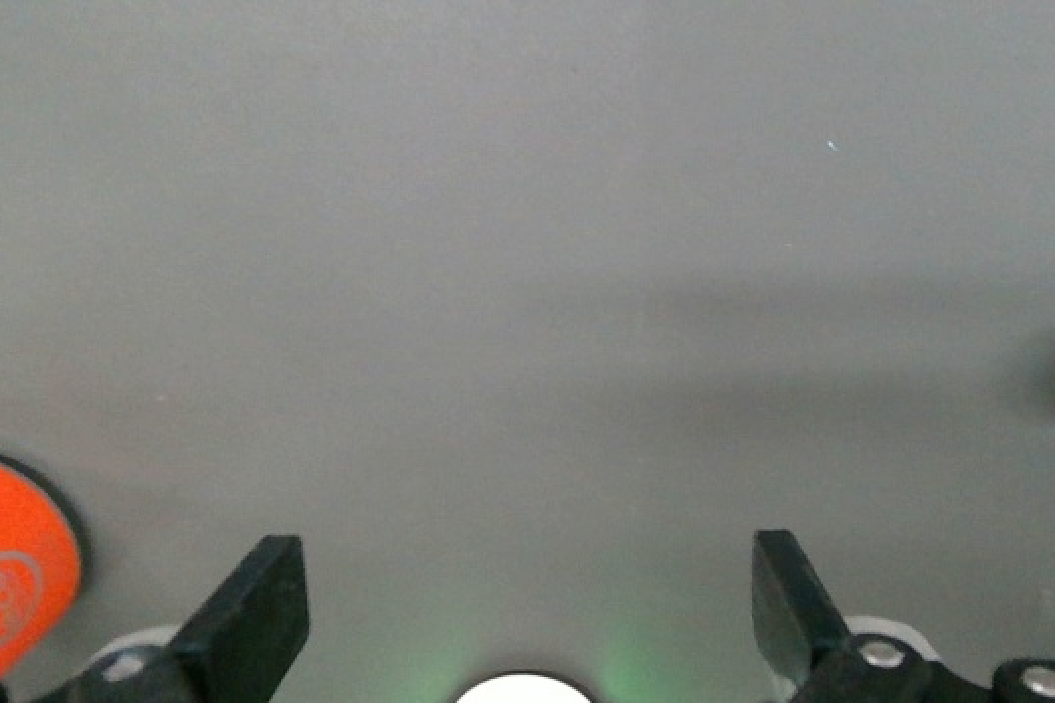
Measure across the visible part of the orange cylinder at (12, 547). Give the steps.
Physical span: about 15.0 cm
Edge pixels: (12, 462), (12, 664)
Apparent span = 664 - 462 = 202 px
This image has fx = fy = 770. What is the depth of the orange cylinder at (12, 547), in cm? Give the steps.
Distance = focal length * physical span / apparent span = 770 * 15.0 / 202 = 57.2 cm
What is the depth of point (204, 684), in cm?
11.4
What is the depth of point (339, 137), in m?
0.544
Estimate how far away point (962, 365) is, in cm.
59.1
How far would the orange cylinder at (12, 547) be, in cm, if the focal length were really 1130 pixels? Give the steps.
Distance = focal length * physical span / apparent span = 1130 * 15.0 / 202 = 83.9 cm
